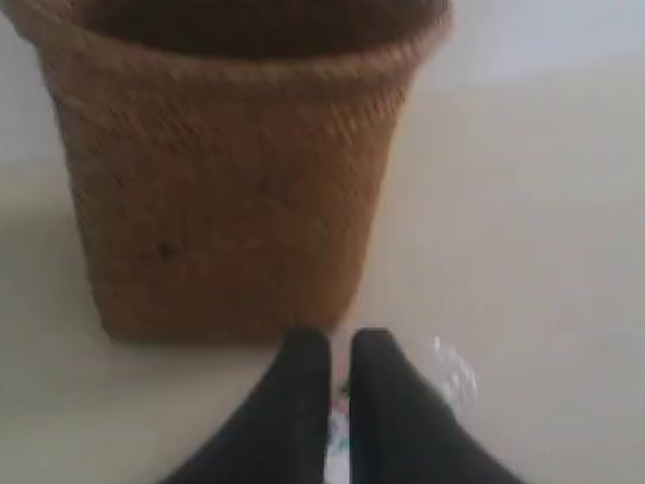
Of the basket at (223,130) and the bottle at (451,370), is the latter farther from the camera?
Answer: Yes
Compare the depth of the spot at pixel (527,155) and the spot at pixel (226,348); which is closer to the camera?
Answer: The spot at pixel (226,348) is the nearer one.
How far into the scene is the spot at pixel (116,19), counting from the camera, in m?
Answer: Roughly 0.498 m.
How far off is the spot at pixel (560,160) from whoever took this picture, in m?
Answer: It's about 0.697 m away.
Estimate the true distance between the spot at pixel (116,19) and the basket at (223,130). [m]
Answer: I get 0.172 m.
